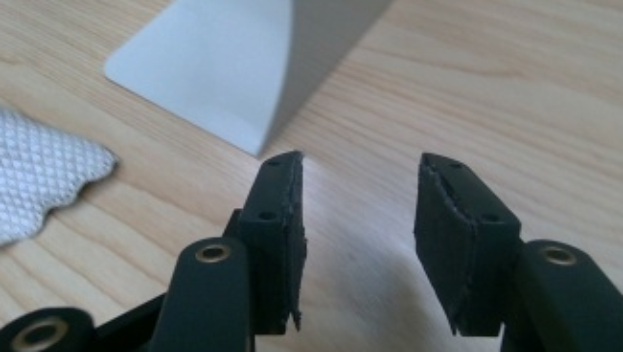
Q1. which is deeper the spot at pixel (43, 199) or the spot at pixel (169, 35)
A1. The spot at pixel (169, 35)

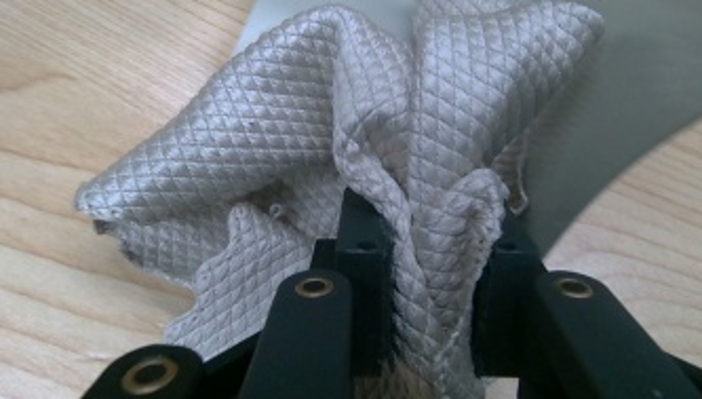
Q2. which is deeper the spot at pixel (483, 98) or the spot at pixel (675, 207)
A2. The spot at pixel (675, 207)

